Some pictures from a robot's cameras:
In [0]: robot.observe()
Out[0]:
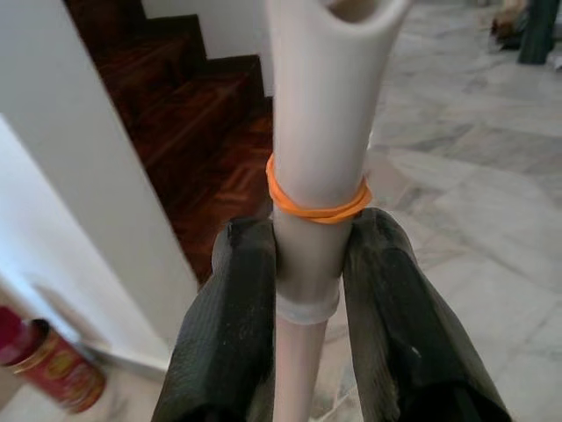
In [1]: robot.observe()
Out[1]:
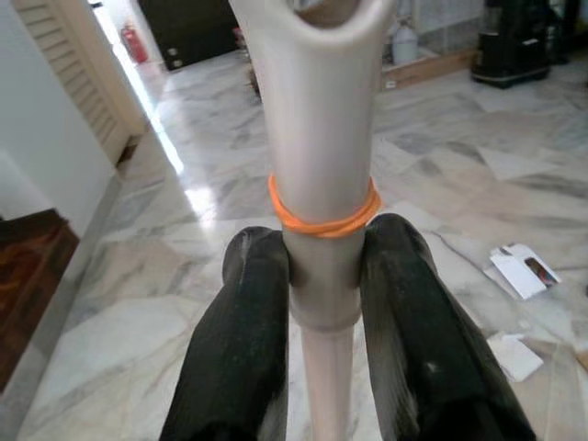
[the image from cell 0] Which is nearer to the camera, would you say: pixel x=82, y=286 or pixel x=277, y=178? pixel x=277, y=178
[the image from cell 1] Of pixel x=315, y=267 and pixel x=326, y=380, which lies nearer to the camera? pixel x=315, y=267
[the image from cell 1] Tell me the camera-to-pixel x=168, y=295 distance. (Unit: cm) 122.2 centimeters
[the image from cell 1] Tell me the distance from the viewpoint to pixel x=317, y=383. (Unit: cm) 13.4 centimeters
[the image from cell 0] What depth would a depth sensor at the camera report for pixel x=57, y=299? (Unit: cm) 77.0 centimeters
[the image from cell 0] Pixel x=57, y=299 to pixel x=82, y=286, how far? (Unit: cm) 16.0 centimeters
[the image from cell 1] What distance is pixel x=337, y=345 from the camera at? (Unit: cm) 11.6 centimeters
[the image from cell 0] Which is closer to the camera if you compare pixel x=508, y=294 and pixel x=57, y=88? pixel x=57, y=88
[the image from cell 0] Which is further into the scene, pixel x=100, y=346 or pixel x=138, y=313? pixel x=100, y=346
